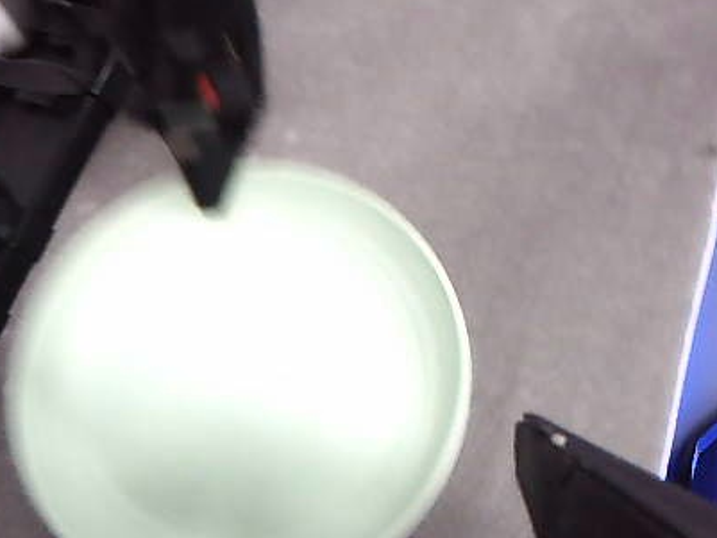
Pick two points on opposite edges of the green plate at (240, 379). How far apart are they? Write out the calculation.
Physical span ≈ 18.6 cm
Edges: (11, 440), (466, 338)
Span in pixels = √((466 - 11)² + (440 - 338)²) = 466 px
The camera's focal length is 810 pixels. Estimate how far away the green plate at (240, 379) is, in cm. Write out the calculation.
Distance = focal length · physical span / span in pixels = 810 · 18.6 / 466 = 32.3 cm
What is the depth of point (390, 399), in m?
0.33
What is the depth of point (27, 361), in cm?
34.3
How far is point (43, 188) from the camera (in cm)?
50.5
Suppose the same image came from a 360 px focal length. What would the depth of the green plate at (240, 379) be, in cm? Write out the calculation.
Distance = focal length · physical span / span in pixels = 360 · 18.6 / 466 = 14.4 cm
